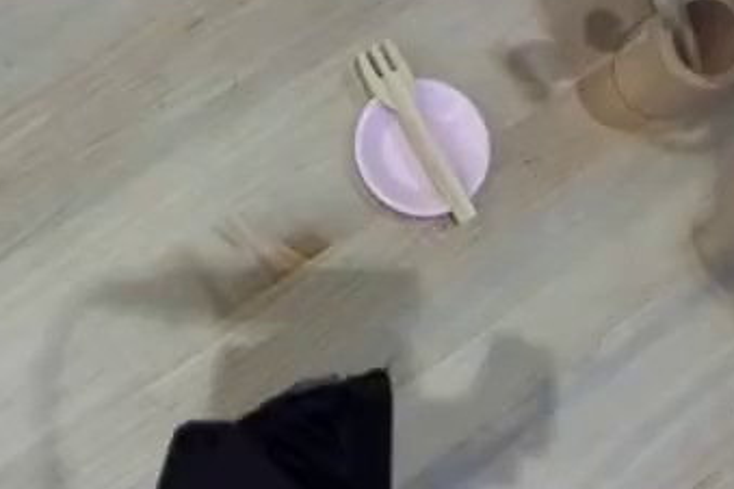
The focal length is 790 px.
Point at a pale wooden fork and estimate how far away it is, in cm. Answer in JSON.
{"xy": [386, 74], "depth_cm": 45.6}
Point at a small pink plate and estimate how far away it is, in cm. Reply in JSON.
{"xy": [390, 172], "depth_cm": 45.5}
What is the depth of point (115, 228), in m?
0.434
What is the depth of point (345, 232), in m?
0.455
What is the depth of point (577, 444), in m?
0.477
